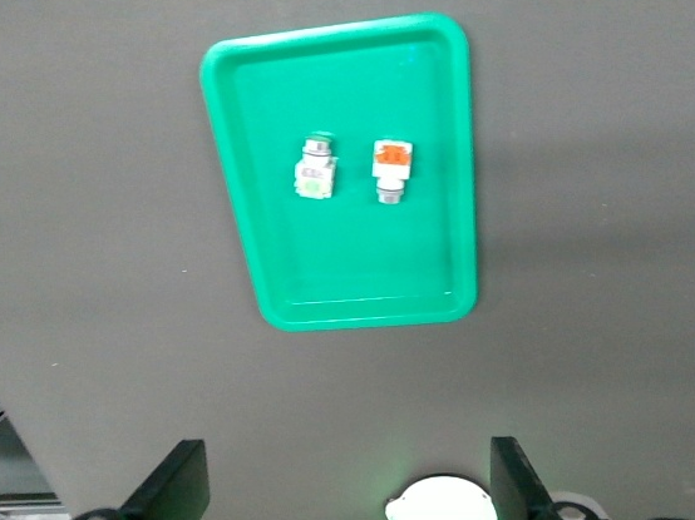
In the direction the gripper is pointing, how far off is the green tray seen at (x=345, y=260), in centimeters? Format: JSON
=> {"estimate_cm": 44.1}
tell me up or down in the wrist image to point at the green tray
Format: JSON
=> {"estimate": "up"}
Exercise: find the lateral displacement from the fingertips to the green tray. (in centimeters) Format: JSON Count right as positive.
=> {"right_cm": -3.4}
